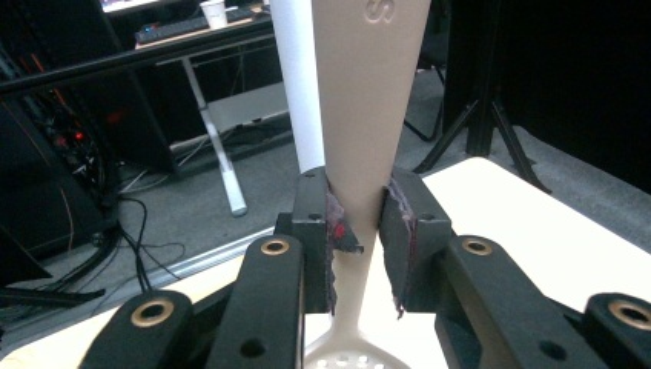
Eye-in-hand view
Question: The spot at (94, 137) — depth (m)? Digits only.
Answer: 1.653

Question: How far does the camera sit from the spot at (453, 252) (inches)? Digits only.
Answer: 2.8

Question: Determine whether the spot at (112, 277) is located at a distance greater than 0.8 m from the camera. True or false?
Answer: true

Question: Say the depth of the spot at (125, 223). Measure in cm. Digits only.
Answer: 149.5

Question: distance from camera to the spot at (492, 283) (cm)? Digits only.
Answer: 6.2

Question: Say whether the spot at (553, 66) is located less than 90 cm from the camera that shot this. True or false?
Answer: false

